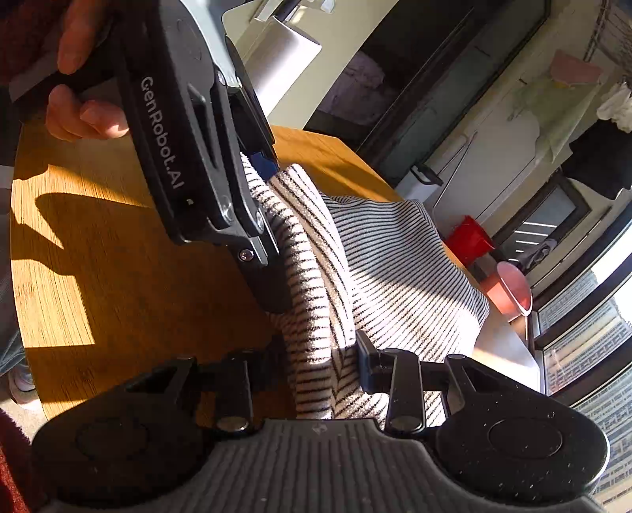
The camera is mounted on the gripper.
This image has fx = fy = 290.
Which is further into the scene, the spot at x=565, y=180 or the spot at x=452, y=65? spot at x=565, y=180
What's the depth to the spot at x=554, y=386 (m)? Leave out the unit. 1.04
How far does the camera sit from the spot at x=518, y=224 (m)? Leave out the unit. 1.97
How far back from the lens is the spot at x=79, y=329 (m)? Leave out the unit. 0.11
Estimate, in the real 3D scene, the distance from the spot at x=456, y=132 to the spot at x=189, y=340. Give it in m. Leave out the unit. 2.49
